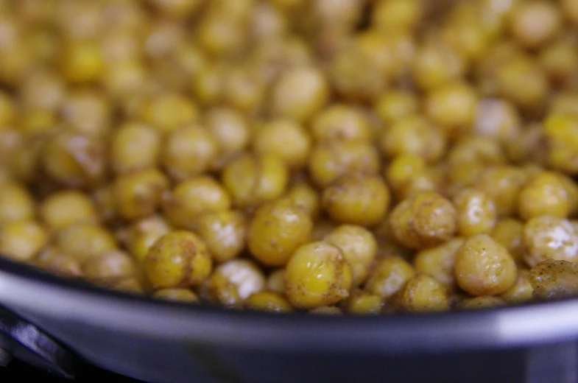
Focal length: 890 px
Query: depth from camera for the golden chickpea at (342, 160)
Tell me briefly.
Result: Close to 0.136 meters.
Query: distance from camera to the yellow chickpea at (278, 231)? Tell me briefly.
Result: Looks like 0.123 meters.
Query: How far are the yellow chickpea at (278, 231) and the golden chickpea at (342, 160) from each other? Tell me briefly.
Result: 0.019 meters or so.
